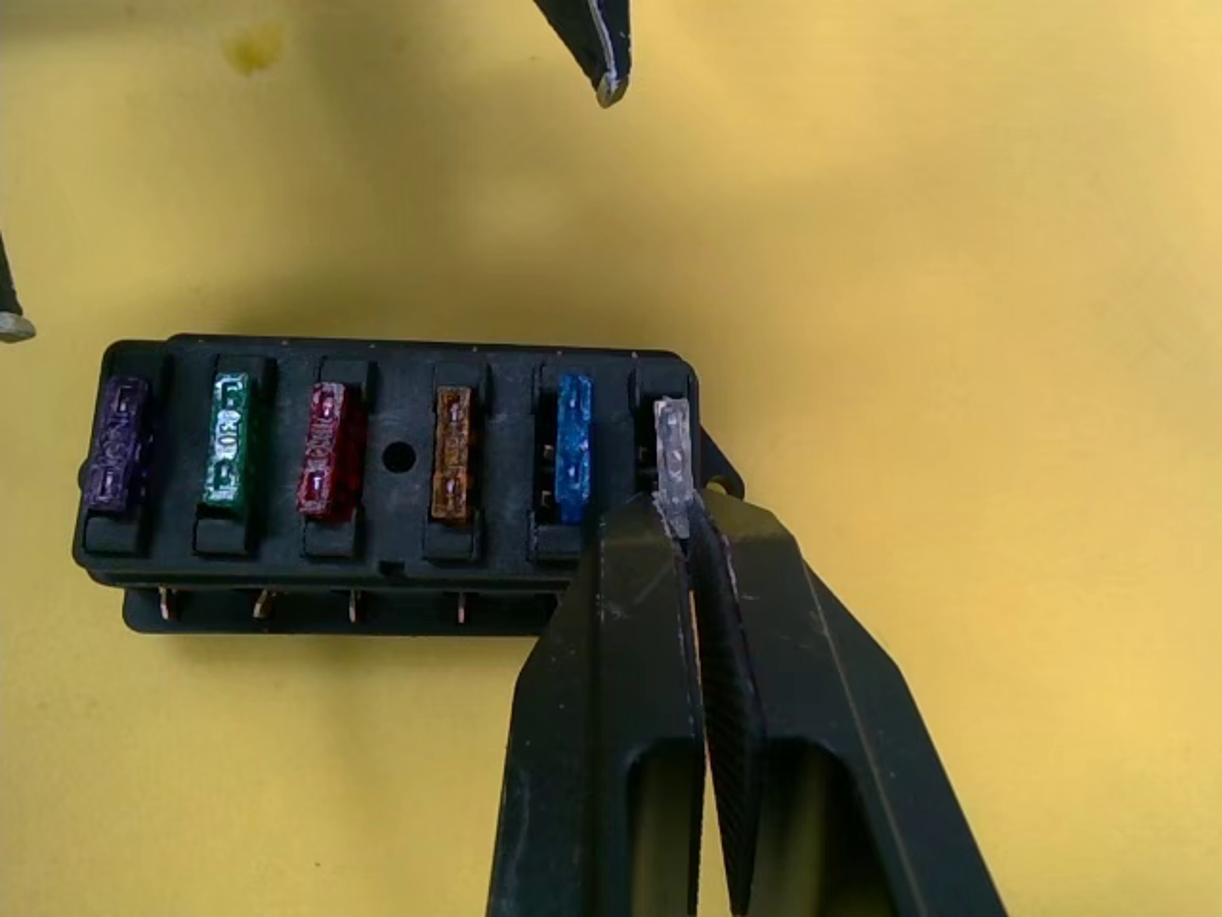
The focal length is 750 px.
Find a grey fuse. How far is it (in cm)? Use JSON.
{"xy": [673, 411], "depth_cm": 10.4}
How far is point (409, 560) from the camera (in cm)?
11.1
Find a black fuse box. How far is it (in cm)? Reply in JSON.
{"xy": [392, 568], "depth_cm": 11.2}
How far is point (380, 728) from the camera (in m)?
0.12
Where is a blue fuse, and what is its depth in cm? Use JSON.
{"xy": [575, 400], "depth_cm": 10.8}
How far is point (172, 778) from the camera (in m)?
0.12
